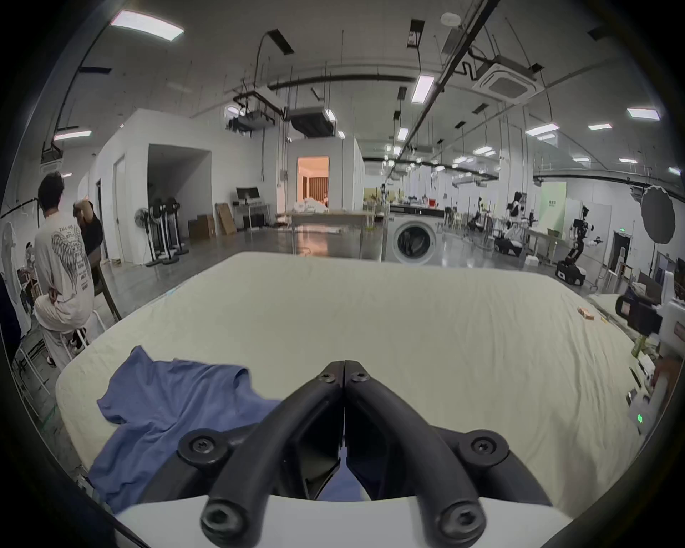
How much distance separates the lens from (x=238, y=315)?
1.648 feet

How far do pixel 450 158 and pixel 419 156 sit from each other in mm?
1378

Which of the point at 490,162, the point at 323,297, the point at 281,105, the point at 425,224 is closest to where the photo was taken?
the point at 323,297

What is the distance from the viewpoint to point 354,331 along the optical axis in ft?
1.556

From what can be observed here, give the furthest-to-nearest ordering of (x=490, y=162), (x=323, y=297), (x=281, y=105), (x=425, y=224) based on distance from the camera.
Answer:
(x=490, y=162) → (x=281, y=105) → (x=425, y=224) → (x=323, y=297)

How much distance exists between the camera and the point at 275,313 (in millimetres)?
526

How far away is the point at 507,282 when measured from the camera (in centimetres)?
77.3

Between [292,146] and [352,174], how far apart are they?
7.925ft

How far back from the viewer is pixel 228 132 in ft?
13.858

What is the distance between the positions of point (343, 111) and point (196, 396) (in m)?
9.803

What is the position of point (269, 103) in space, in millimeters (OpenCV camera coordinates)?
(-1894, -4393, 3731)

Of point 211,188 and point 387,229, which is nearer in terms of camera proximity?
point 387,229

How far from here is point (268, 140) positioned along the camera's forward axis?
5.389 m

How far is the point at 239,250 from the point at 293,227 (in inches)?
71.22

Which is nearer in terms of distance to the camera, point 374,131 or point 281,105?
point 281,105

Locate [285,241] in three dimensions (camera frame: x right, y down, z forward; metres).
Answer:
(-1.197, -0.694, 4.101)

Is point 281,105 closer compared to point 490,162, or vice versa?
point 281,105

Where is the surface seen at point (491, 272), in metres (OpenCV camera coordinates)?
(0.802, -0.013, 0.905)

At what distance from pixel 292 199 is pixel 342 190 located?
183.2 cm

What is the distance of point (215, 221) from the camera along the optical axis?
4537 mm

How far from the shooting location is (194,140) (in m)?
3.222

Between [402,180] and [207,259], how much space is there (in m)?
7.210

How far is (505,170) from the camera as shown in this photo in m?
4.811
